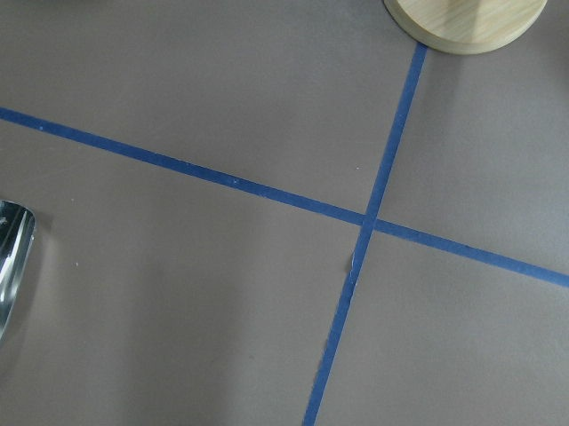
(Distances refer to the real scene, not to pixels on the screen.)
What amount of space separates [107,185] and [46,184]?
5.1 cm

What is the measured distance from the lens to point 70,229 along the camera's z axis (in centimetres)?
34.7

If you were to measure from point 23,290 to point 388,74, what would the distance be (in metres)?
0.359

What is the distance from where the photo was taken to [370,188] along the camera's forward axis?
349 mm

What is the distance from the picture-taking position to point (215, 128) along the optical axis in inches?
13.67

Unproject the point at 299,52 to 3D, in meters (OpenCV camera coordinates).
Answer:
(0.011, -0.135, 0.348)

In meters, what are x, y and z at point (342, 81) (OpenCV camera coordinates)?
(0.048, -0.111, 0.348)

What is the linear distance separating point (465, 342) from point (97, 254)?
1.054 ft

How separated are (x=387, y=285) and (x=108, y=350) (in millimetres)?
242

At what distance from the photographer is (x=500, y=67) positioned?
35.0 centimetres

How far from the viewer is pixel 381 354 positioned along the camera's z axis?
1.147 ft

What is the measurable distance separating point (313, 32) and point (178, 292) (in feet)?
0.815

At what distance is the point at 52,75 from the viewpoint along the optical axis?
1.133 ft

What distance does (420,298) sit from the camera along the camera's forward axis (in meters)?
0.350

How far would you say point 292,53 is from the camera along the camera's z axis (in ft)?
1.141

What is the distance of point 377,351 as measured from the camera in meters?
0.349

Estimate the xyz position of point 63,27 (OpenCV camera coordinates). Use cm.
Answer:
(-18.7, -15.6, 34.5)
